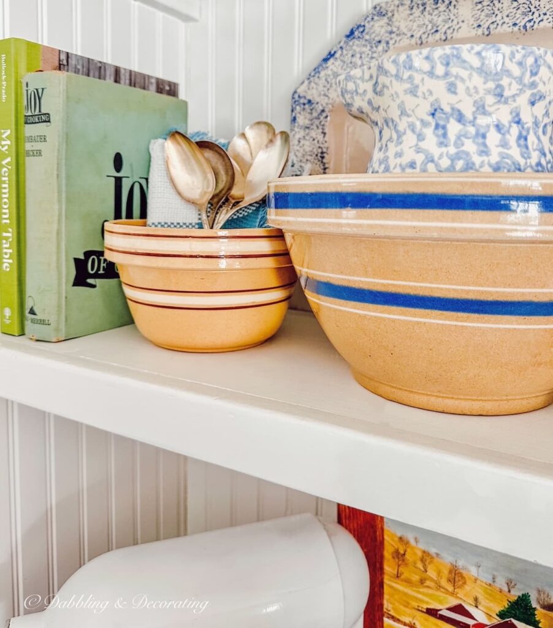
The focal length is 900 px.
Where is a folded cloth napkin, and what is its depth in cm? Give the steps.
Location: (179, 207)
Edges: (148, 178), (265, 226)
Size in the image = √((265 - 148)² + (226 - 178)²) = 126 px
Real size ≈ 10.7 cm
Depth = focal length · real size / size in the image = 900 · 10.7 / 126 = 76.4 cm
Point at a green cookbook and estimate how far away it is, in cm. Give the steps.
Location: (83, 194)
Edges: (62, 339), (100, 81)
Size in the image = √((100 - 62)² + (339 - 81)²) = 261 px
Real size ≈ 21.4 cm
Depth = focal length · real size / size in the image = 900 · 21.4 / 261 = 73.8 cm
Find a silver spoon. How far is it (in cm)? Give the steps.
Location: (190, 172)
Edges: (173, 132), (209, 227)
Size in the image = √((209 - 173)² + (227 - 132)²) = 102 px
Real size ≈ 8.5 cm
Depth = focal length · real size / size in the image = 900 · 8.5 / 102 = 75.0 cm
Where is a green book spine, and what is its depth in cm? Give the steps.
Location: (45, 208)
Edges: (43, 73), (47, 338)
Size in the image = √((47 - 43)² + (338 - 73)²) = 265 px
Real size ≈ 21.4 cm
Depth = focal length · real size / size in the image = 900 · 21.4 / 265 = 72.7 cm
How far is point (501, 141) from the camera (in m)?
0.60
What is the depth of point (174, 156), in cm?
74.9
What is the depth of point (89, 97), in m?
0.73
